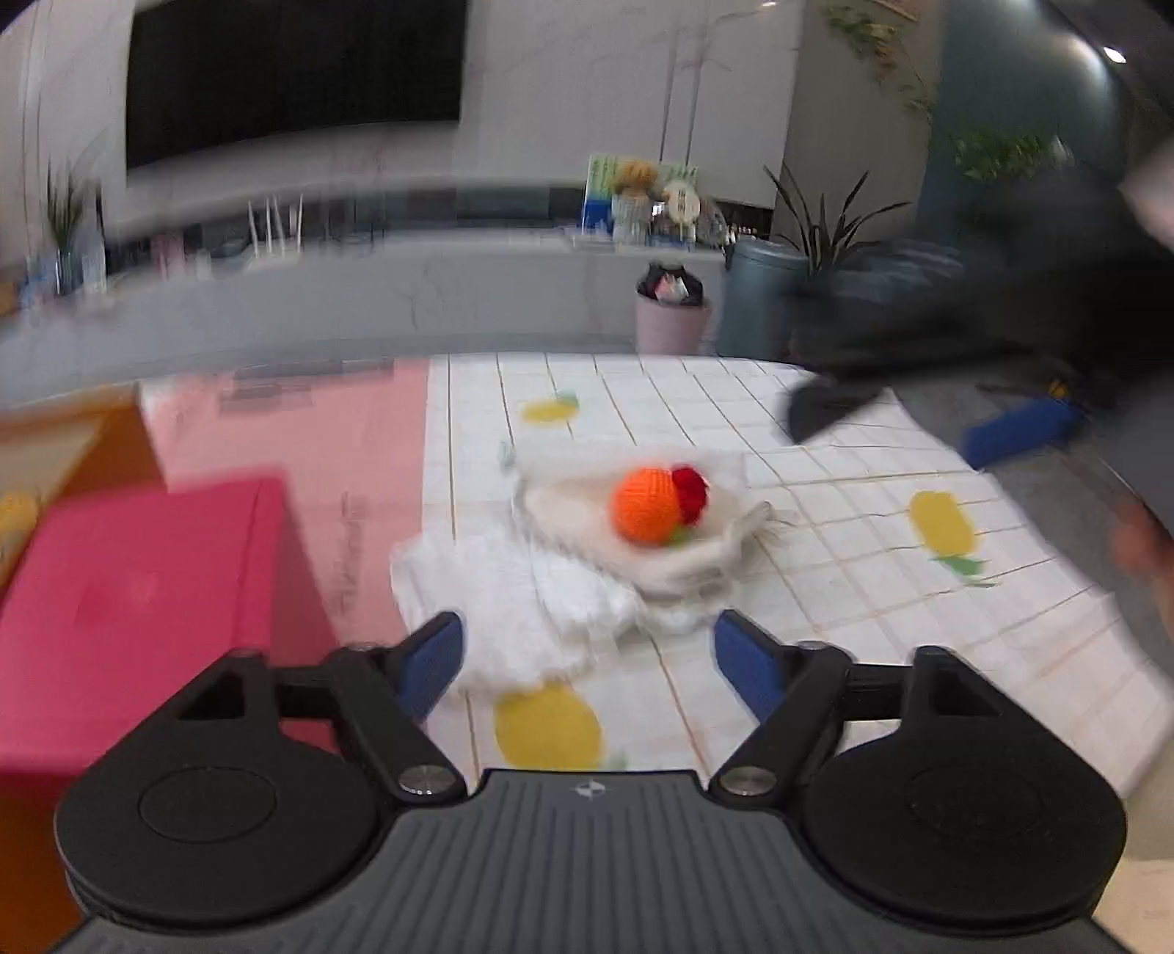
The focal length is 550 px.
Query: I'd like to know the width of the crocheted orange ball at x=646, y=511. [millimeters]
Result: 38
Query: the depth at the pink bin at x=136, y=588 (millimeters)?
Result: 119
